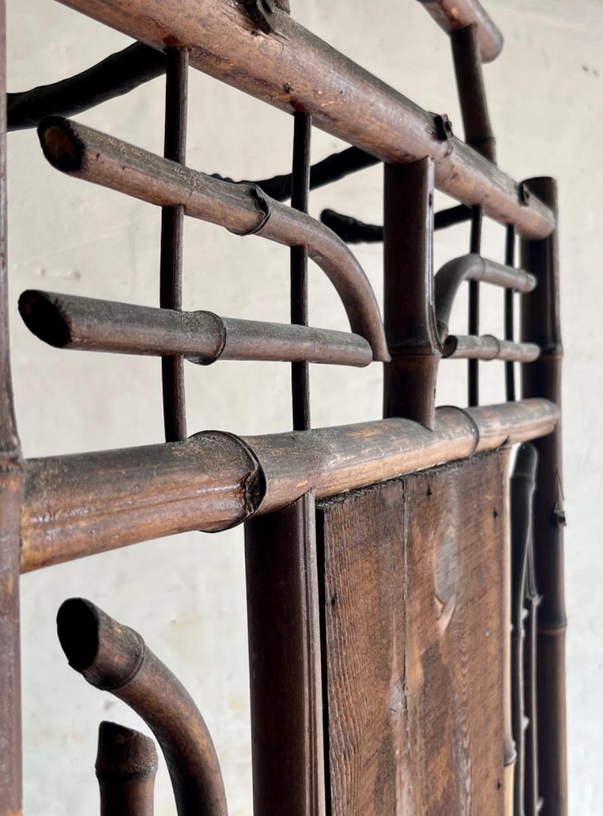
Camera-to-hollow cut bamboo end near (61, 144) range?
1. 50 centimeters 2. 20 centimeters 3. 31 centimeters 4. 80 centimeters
1
